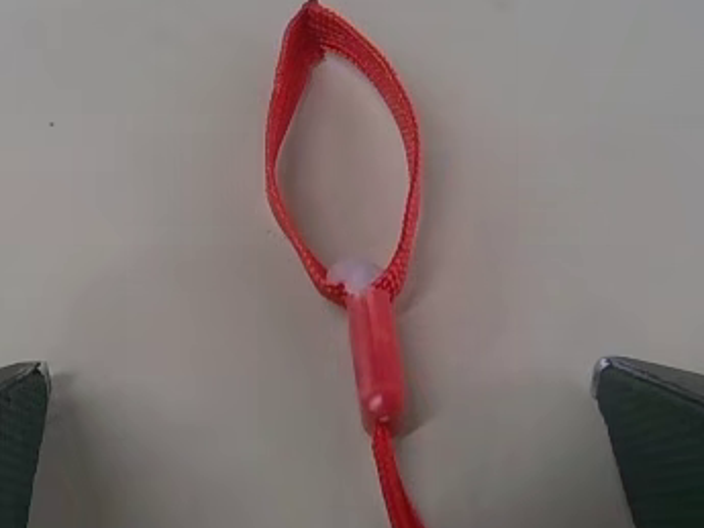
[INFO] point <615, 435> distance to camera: 3.7 inches
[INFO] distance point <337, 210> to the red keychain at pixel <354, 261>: 0.4 inches
